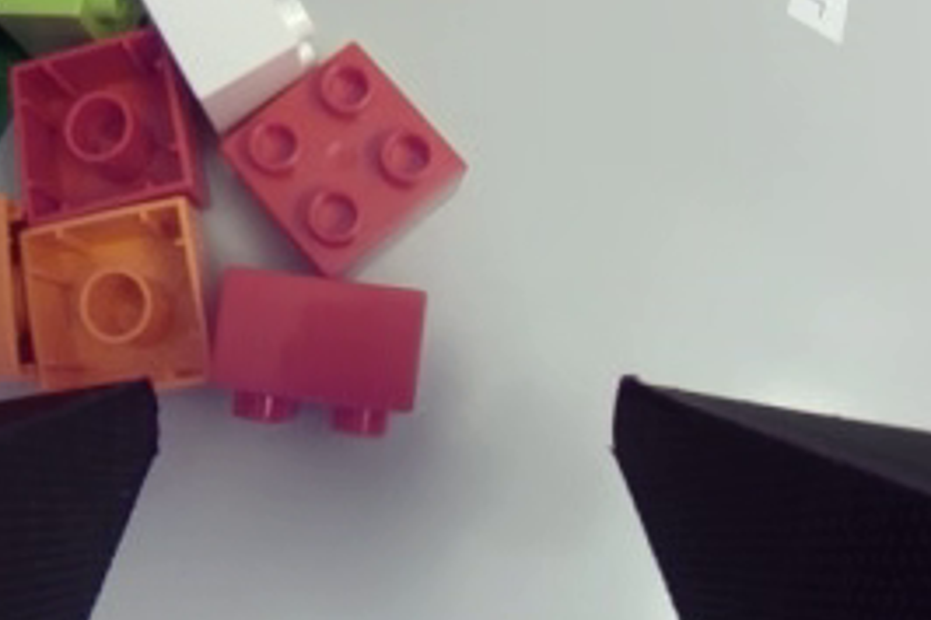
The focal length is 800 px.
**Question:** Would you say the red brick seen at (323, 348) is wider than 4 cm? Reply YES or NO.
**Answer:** NO

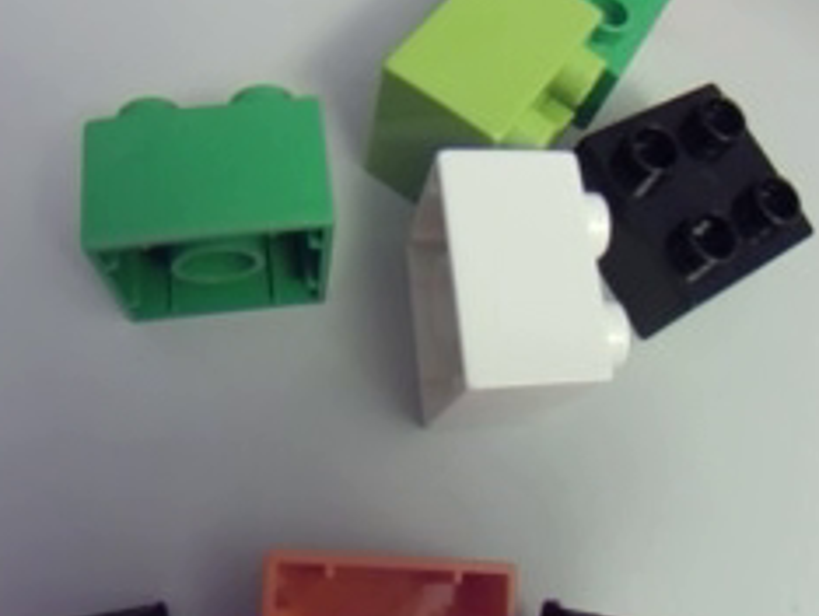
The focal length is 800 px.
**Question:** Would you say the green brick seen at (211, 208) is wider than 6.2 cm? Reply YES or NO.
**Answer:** NO

